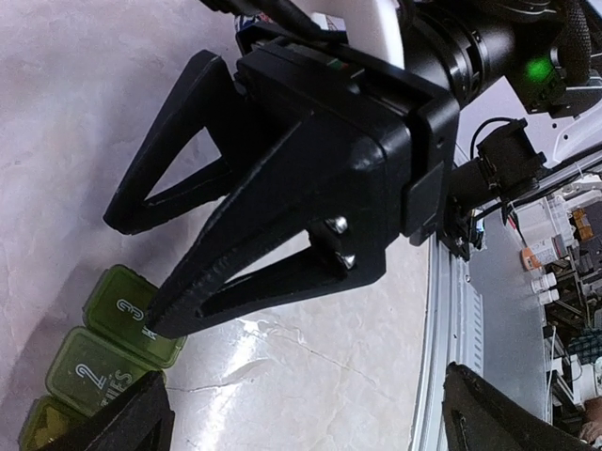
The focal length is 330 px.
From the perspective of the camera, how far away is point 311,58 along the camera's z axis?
0.307 feet

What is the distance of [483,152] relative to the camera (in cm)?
37.5

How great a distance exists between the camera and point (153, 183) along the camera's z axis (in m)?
0.120

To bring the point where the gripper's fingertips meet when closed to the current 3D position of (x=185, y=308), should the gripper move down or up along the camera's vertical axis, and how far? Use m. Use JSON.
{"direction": "up", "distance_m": 0.027}

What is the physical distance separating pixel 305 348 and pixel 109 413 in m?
0.137

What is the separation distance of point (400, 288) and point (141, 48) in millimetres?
281

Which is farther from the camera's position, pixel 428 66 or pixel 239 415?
pixel 239 415

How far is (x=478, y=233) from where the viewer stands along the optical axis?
1.496 feet

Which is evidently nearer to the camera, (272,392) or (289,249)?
(272,392)

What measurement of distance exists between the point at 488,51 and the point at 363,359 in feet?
0.660

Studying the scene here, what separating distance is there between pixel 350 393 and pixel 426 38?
0.202 metres

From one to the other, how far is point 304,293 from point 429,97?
7.1 cm

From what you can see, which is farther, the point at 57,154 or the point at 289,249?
the point at 289,249

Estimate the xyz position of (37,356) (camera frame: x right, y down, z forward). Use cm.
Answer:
(-10.9, 5.4, 9.8)

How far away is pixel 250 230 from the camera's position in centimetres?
7.7

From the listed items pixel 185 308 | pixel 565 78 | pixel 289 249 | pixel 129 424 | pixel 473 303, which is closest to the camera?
pixel 129 424

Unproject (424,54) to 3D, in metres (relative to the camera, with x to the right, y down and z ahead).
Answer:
(0.044, -0.062, 0.104)

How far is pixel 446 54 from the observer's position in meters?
0.104

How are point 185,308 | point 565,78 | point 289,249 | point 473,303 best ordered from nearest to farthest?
point 185,308
point 565,78
point 289,249
point 473,303

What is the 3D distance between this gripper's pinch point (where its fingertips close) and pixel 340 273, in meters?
0.039

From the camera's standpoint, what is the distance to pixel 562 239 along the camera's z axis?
57.8 centimetres

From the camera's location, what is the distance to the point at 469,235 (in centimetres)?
40.4

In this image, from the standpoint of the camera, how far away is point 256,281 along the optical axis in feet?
0.350

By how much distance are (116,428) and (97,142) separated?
0.478 feet

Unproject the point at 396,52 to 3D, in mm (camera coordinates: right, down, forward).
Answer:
(27, -50, 84)

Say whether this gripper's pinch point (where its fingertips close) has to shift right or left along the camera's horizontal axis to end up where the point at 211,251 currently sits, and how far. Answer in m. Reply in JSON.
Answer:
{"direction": "left", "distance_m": 0.024}

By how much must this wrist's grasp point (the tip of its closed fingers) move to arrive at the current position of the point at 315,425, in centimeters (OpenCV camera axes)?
(0.7, 6.6, 7.7)
